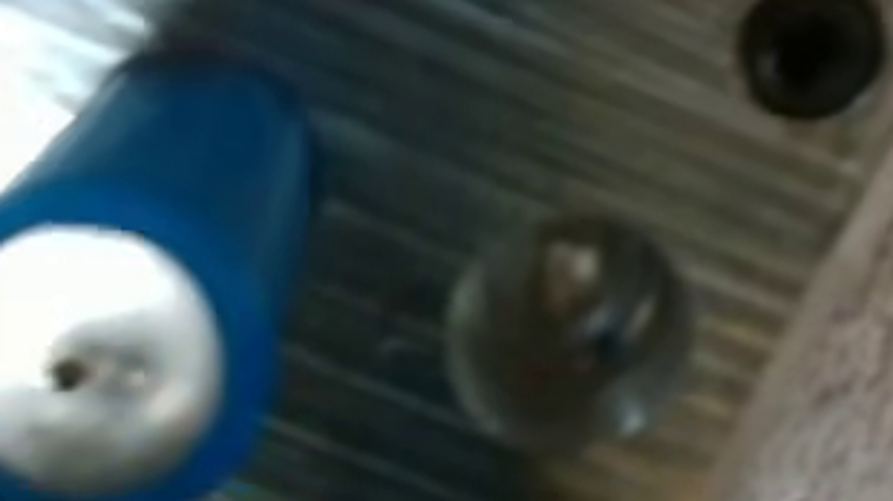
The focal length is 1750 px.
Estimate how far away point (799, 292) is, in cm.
13.3
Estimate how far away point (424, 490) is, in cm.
13.7
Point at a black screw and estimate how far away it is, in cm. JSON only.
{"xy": [810, 38], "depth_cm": 12.7}
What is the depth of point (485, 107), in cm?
12.9
